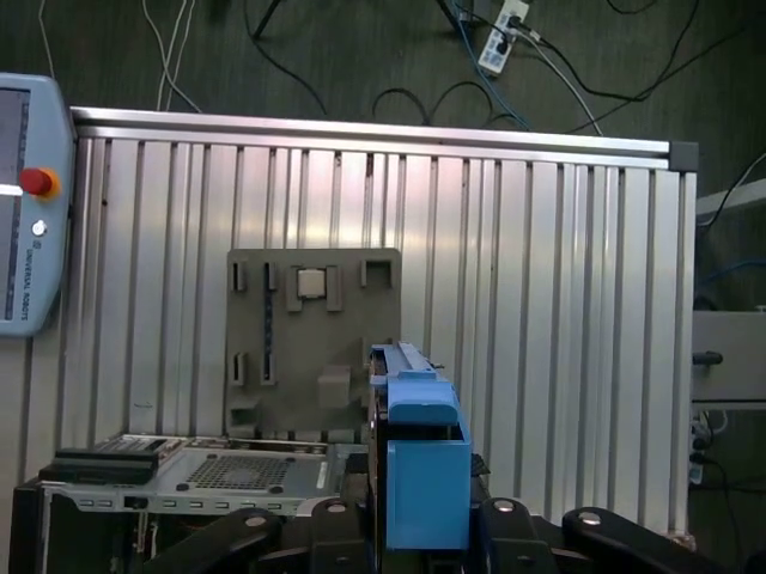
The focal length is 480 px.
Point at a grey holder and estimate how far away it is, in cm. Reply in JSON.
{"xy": [306, 310], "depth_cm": 57.0}
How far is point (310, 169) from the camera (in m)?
0.58
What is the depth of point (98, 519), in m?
0.51
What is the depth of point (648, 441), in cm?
59.1
